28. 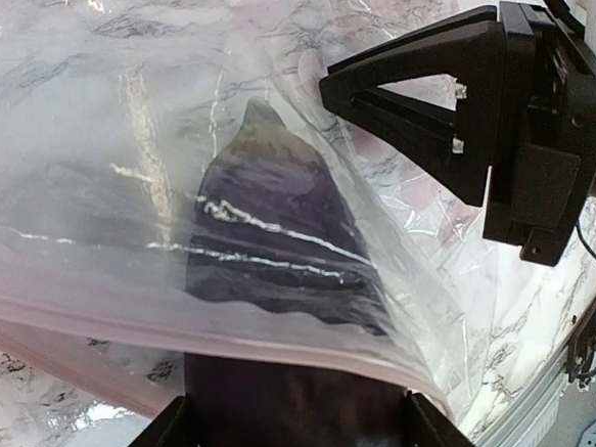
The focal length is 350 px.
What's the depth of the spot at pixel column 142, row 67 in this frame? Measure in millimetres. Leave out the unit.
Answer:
117
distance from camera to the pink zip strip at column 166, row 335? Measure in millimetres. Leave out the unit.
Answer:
116
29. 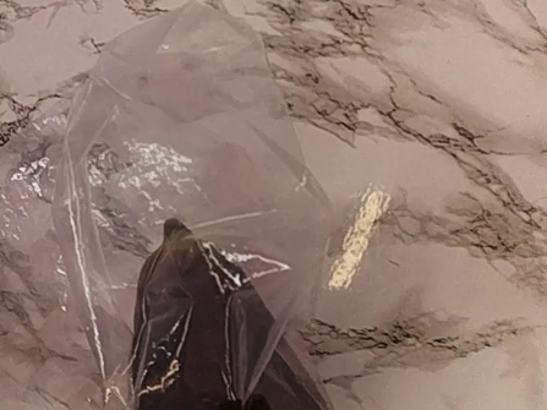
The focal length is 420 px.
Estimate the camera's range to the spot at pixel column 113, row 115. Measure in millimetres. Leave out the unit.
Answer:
240
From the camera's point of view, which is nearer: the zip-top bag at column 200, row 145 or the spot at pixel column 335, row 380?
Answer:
spot at pixel column 335, row 380
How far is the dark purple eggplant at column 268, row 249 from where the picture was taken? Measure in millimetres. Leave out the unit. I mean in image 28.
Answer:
122
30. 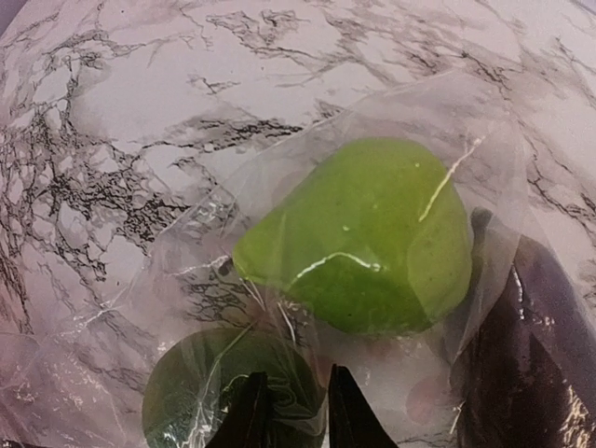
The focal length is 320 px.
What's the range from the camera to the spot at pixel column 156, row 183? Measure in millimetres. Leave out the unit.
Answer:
172
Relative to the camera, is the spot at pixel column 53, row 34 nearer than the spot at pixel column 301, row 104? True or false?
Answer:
False
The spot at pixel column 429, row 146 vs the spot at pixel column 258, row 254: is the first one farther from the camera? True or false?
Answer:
True
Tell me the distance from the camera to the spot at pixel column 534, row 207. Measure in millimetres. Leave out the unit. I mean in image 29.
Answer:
193
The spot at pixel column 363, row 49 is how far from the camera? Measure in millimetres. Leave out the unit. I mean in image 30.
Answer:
169
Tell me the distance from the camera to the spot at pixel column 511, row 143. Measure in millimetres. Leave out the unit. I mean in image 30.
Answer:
143
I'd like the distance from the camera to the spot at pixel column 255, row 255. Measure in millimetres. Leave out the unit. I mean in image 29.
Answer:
207
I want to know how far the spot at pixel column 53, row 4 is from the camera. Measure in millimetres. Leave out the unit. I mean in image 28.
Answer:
98
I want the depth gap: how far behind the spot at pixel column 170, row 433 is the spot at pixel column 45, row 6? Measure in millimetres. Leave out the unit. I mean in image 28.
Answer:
27
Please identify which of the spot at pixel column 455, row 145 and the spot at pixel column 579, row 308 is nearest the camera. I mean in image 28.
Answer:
spot at pixel column 455, row 145
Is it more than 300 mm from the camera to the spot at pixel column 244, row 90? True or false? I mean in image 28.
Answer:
False
